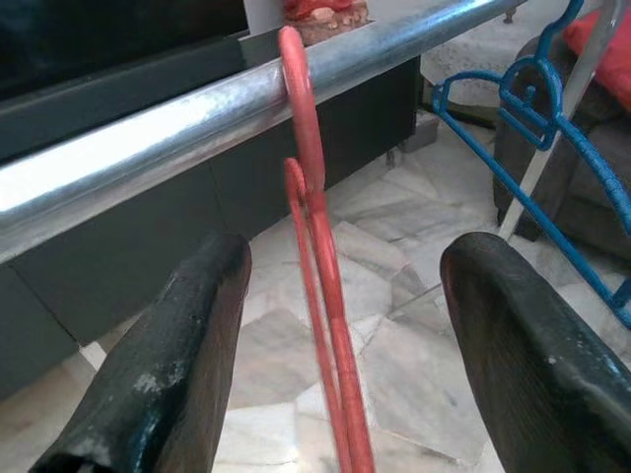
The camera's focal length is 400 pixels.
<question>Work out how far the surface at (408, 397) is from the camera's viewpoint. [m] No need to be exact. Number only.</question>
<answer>0.81</answer>
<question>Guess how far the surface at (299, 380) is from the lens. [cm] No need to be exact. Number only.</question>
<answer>85</answer>
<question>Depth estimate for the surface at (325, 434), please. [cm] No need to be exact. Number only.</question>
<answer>77</answer>
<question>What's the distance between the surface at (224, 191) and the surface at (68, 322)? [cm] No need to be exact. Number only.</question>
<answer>36</answer>
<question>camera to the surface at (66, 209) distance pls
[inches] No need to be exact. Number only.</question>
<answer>4</answer>
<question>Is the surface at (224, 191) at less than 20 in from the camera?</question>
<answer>No.</answer>
